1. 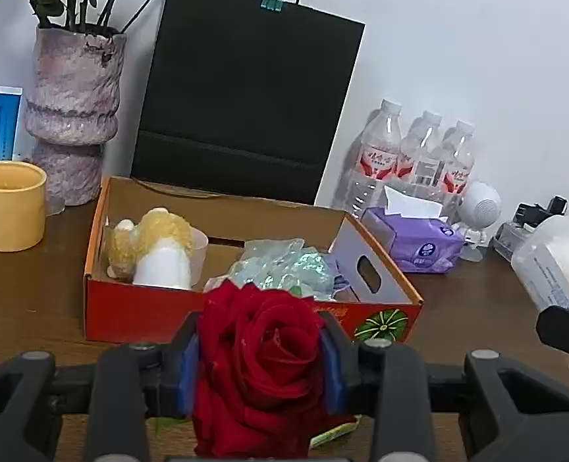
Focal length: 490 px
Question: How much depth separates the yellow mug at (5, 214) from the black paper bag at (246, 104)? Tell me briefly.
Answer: It's 13.4 cm farther away.

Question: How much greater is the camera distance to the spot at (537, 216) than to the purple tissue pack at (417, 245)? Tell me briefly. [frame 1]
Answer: My estimate is 18.1 cm.

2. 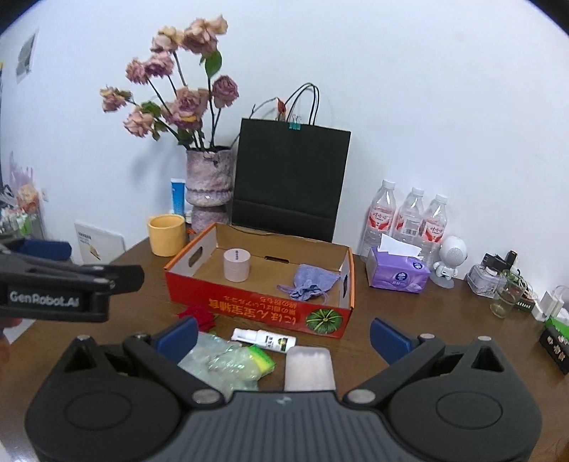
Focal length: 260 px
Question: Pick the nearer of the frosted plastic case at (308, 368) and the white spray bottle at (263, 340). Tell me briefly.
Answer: That would be the frosted plastic case.

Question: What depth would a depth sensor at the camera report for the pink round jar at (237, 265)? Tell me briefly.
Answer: About 52.5 cm from the camera.

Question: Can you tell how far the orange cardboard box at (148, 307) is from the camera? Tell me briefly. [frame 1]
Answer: Estimated at 40.7 cm.

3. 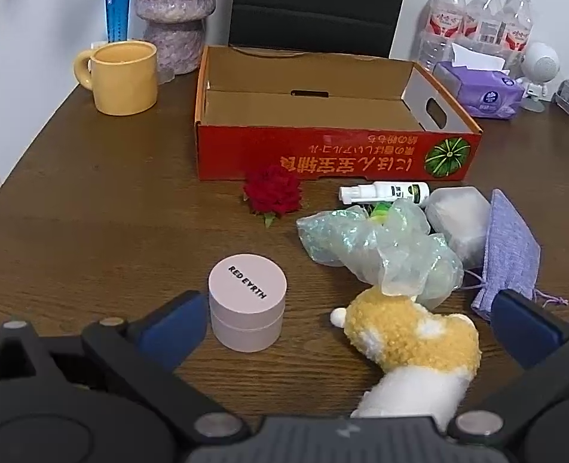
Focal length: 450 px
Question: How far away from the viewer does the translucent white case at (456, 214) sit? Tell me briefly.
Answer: 41.9 cm, roughly.

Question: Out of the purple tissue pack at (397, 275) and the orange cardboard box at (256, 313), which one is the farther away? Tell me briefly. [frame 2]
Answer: It's the purple tissue pack.

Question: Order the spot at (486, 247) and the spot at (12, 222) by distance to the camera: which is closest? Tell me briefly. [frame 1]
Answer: The spot at (12, 222).

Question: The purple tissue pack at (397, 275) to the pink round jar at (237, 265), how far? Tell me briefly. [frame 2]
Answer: Looks like 35.1 cm.

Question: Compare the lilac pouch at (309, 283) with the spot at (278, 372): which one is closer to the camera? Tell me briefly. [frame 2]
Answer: Looks like the spot at (278, 372).

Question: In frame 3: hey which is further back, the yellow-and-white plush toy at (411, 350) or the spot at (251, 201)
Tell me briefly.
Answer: The spot at (251, 201).

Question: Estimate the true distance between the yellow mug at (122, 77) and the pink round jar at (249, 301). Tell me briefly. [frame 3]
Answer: Close to 38.5 cm.

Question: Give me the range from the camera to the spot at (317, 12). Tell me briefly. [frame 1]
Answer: It's 57.3 cm away.

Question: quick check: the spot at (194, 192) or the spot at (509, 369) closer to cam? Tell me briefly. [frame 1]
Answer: the spot at (509, 369)

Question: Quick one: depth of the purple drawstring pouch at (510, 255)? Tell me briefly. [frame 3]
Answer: Around 36.8 cm.

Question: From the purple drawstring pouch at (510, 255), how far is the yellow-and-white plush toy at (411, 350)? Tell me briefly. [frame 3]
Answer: Looks like 15.8 cm.

